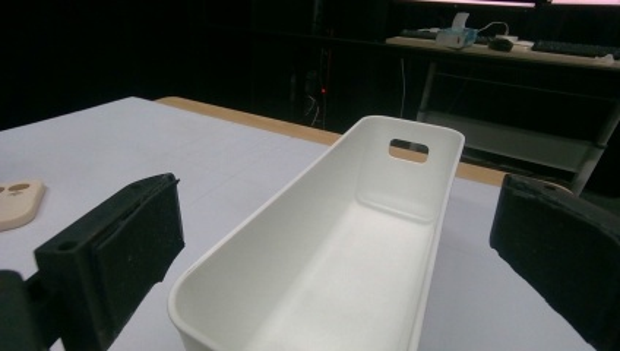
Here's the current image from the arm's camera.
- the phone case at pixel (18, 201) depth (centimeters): 32.4
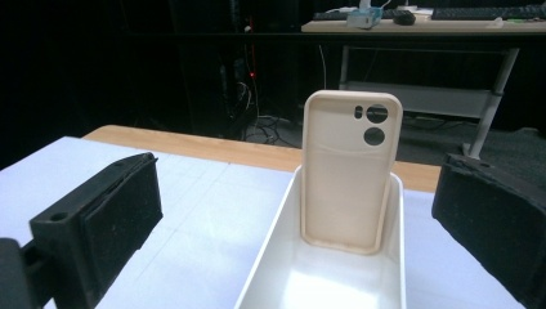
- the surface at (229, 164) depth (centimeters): 46.4
